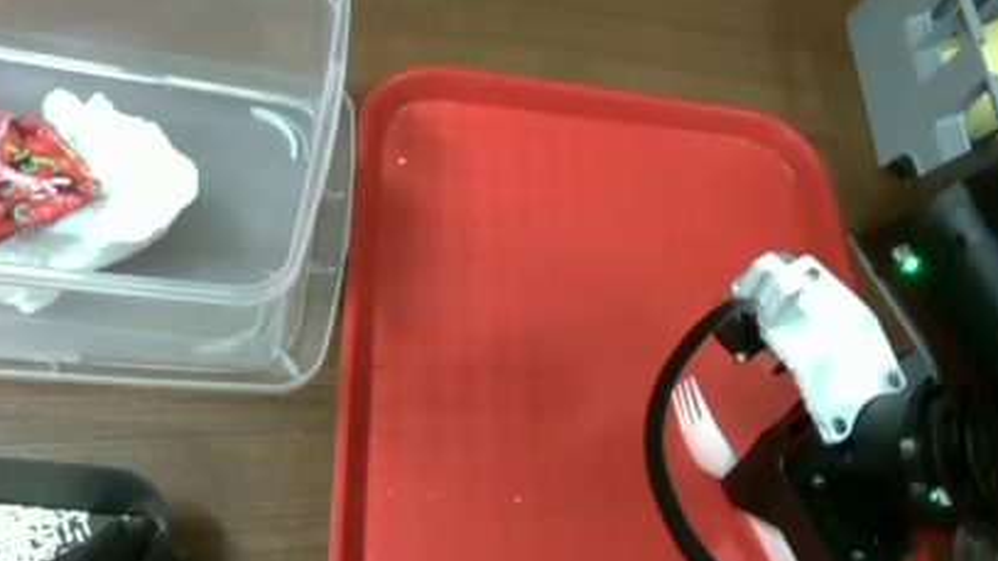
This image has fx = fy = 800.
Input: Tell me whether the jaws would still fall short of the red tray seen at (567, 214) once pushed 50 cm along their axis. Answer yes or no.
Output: No.
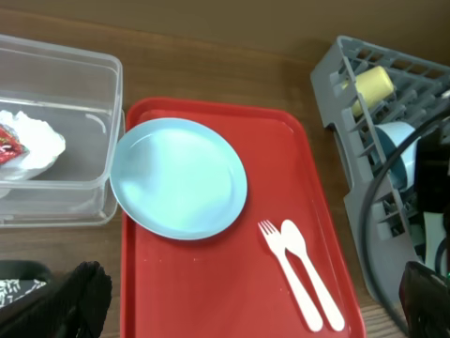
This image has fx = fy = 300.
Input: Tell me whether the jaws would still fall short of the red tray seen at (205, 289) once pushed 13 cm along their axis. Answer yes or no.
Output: Yes.
